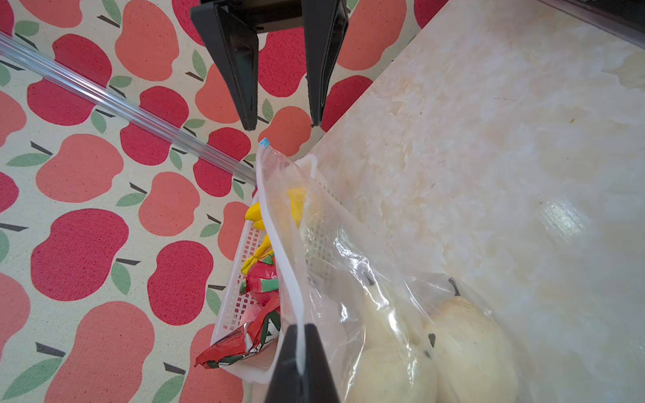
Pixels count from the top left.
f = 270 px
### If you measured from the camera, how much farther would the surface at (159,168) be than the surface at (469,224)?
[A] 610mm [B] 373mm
B

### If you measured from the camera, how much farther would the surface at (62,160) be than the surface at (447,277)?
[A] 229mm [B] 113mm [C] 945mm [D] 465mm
A

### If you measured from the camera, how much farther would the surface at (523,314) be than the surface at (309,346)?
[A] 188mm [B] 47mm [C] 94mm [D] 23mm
A

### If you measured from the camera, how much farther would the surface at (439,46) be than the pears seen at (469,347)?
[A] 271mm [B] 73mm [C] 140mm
A

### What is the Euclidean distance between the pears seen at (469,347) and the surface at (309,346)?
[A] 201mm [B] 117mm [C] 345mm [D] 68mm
A

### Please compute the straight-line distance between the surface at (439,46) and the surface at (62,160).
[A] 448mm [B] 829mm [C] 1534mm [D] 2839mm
B

